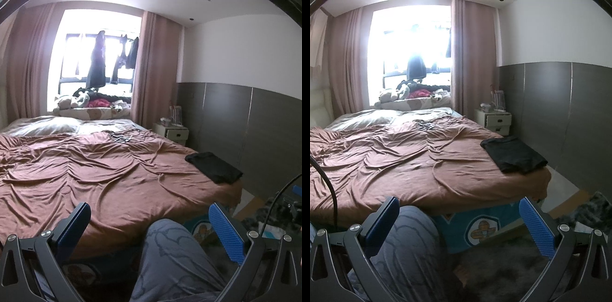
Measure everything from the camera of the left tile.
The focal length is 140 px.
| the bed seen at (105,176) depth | 56 cm |
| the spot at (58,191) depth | 43 cm |
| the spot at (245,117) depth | 126 cm |
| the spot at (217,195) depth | 53 cm |
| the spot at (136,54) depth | 190 cm |
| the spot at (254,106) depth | 115 cm |
